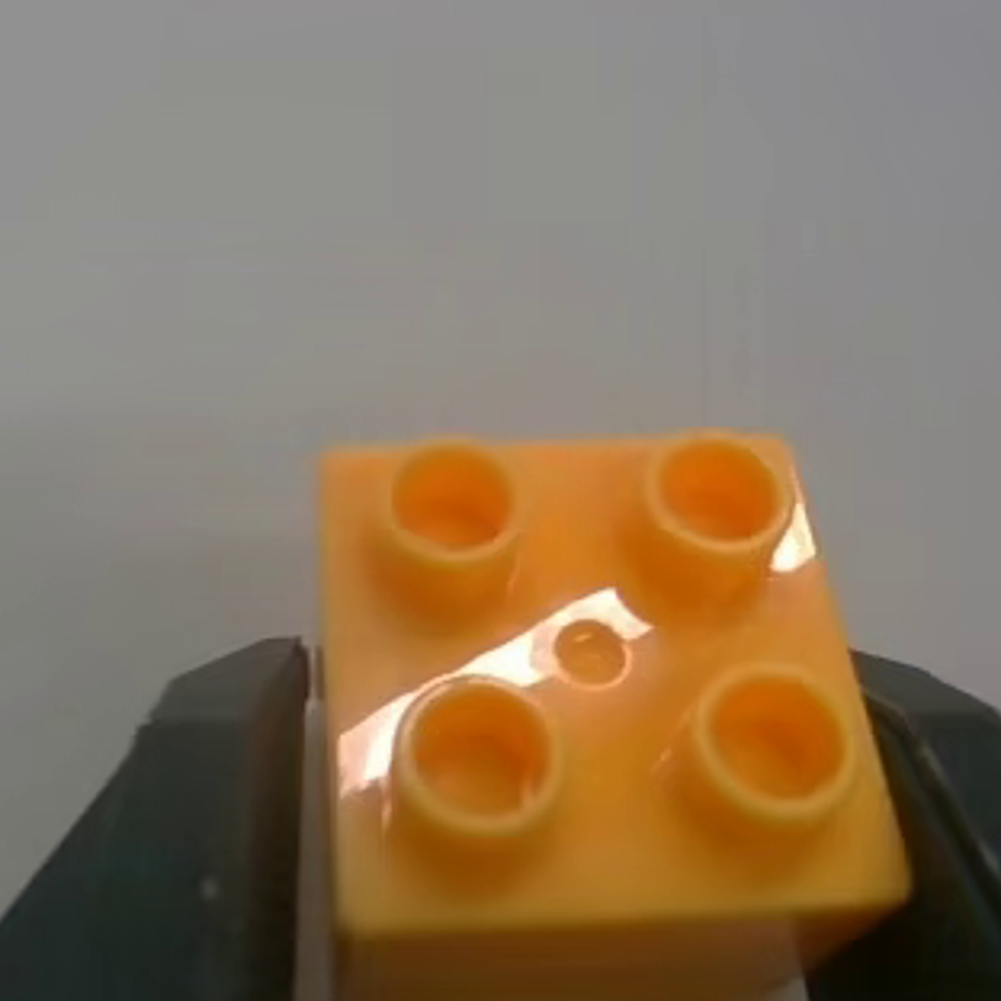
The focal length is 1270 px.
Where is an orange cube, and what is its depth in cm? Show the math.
Position in the image: (607, 790)
Opposite edges: (332, 750), (867, 724)
Apparent size = sqrt((867 - 332)**2 + (750 - 724)**2) = 536 px
Real size ~ 3.1 cm
Distance from the camera = focal length * real size / apparent size = 1270 * 3.1 / 536 = 7.3 cm
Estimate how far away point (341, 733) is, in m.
0.08
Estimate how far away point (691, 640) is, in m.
0.08
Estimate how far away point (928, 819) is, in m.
0.07
